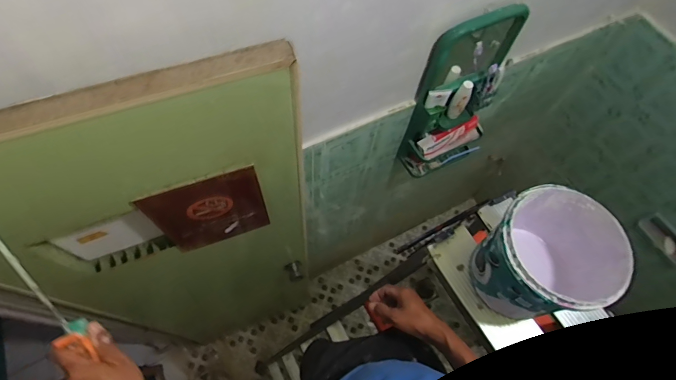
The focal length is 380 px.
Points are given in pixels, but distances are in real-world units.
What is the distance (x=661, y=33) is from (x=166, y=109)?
1.68 meters

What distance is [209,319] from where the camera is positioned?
2.26m

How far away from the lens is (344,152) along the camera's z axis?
3.837ft

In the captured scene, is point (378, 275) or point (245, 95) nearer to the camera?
point (245, 95)

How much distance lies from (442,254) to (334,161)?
1.891ft

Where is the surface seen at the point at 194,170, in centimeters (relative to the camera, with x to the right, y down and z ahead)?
(-24.7, -3.3, 66.0)

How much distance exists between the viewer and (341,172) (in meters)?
1.28

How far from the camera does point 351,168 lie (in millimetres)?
1296

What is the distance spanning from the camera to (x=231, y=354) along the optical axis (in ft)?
7.25

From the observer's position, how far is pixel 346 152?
117.2 cm

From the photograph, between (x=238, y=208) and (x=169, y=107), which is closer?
(x=169, y=107)

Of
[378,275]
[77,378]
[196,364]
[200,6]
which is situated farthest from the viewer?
[378,275]

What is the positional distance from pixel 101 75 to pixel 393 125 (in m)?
0.79

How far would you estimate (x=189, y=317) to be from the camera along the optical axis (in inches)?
87.59

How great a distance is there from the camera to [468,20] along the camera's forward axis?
0.88 metres

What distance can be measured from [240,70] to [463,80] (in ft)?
2.45

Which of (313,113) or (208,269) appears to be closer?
(313,113)

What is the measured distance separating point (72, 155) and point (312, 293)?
195.4 centimetres

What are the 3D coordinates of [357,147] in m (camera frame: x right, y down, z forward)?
(0.059, -0.130, 1.171)

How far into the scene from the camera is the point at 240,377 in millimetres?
2169

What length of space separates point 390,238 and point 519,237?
1.92 meters

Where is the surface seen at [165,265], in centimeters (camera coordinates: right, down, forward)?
(-98.9, 43.2, 219.3)

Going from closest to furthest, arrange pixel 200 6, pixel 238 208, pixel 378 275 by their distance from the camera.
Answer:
pixel 200 6 < pixel 238 208 < pixel 378 275
